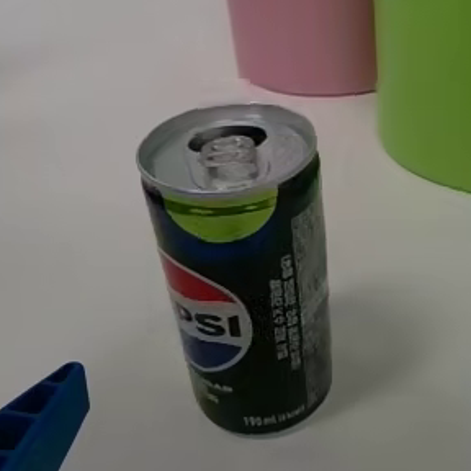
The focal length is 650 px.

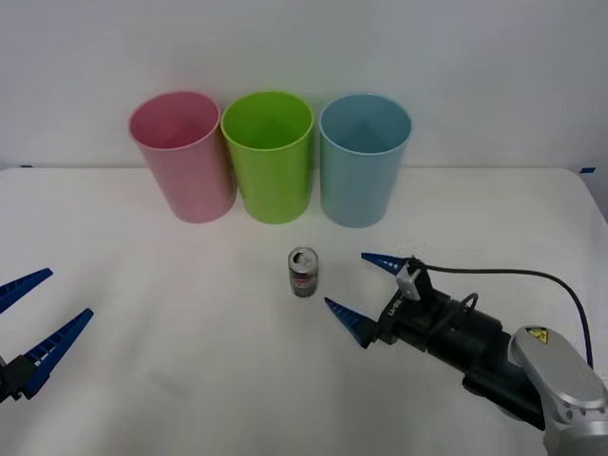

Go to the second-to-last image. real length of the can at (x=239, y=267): 4.5 inches
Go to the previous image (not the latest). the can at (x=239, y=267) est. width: 1.9 inches
